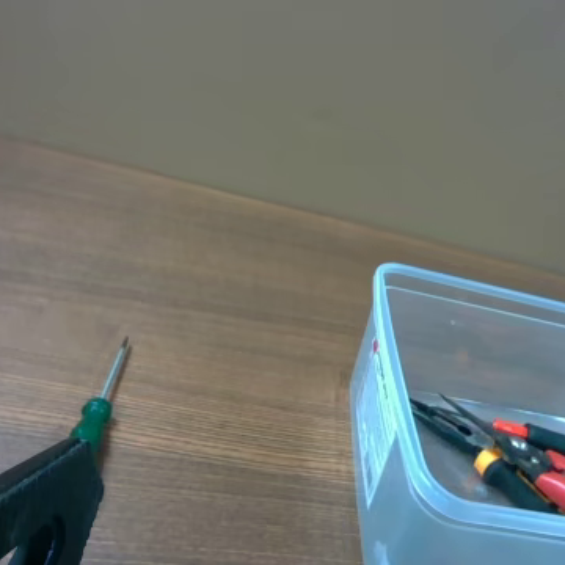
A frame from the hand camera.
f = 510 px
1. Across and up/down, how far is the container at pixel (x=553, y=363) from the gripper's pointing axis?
right by 15.8 cm / down by 14.9 cm
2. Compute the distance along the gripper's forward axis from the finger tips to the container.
approx. 24.7 cm
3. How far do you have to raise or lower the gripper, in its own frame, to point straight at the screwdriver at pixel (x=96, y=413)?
down by 11.2 cm
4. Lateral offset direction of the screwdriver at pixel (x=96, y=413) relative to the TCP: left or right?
left
